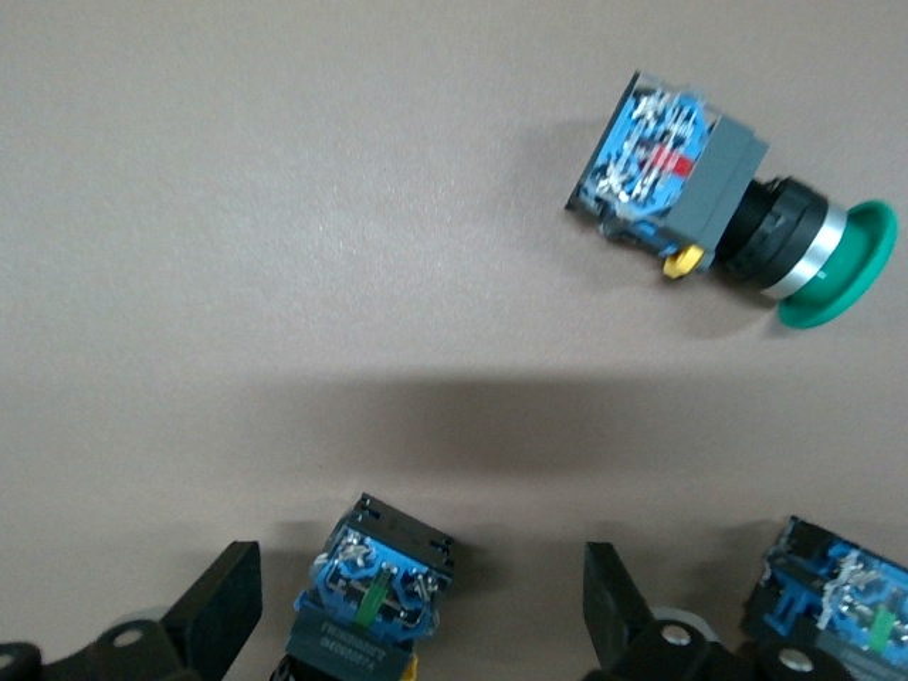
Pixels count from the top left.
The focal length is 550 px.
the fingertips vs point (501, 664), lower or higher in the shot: higher
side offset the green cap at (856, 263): 11 centimetres to the right
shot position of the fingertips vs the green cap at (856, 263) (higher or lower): lower
